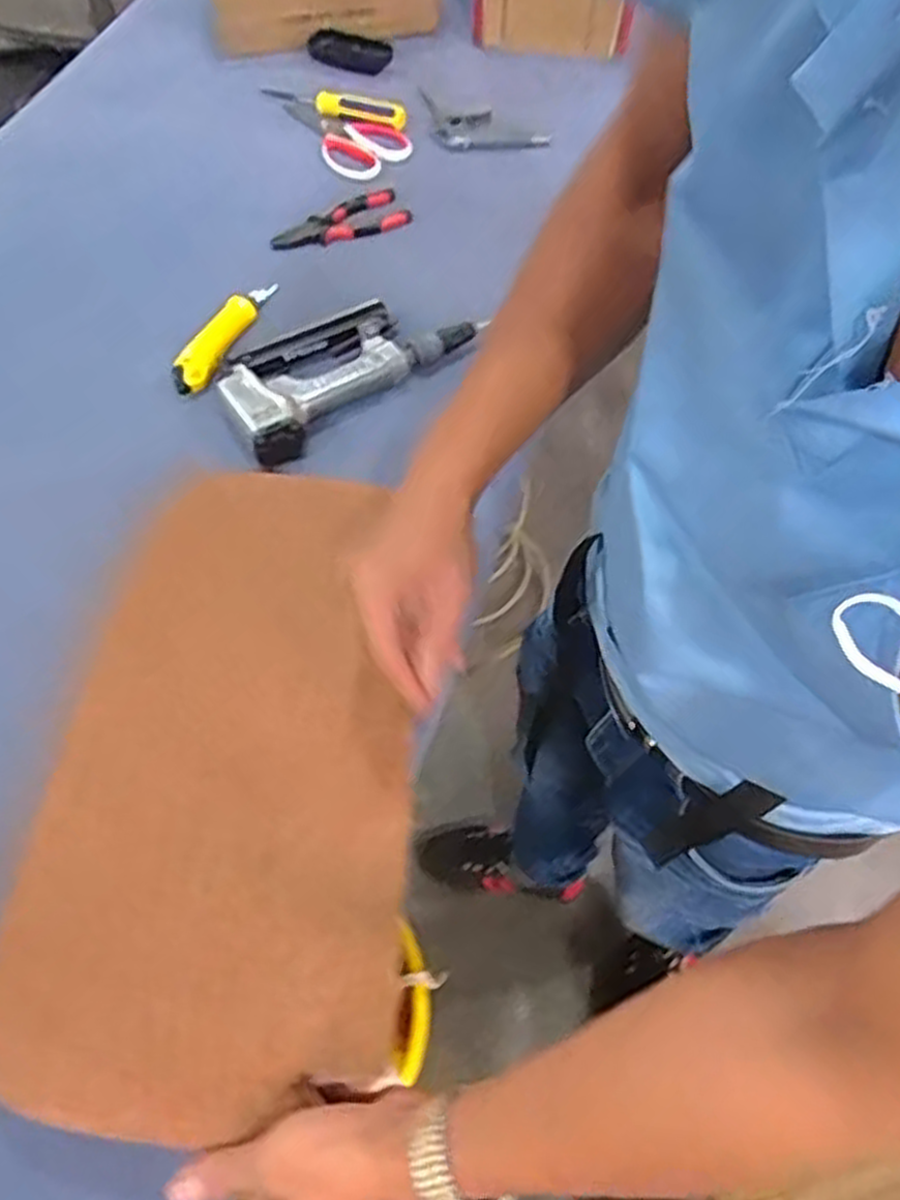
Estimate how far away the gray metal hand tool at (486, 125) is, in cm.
102.5
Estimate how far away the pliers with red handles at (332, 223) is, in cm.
91.2
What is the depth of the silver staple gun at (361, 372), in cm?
79.2
